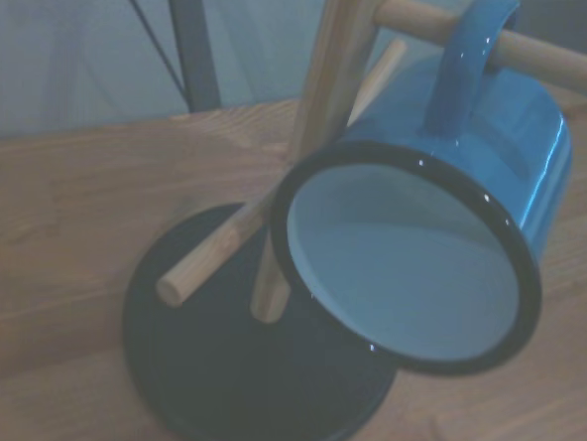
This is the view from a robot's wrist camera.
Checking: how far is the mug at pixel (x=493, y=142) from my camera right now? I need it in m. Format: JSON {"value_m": 0.18}
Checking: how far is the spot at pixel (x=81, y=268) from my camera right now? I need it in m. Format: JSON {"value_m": 0.36}
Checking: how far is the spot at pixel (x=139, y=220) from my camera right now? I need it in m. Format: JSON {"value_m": 0.39}
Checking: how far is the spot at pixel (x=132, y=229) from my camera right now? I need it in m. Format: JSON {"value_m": 0.38}
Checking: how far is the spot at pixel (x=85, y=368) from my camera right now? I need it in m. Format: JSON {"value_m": 0.32}
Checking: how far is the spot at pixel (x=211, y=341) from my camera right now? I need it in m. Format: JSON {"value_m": 0.33}
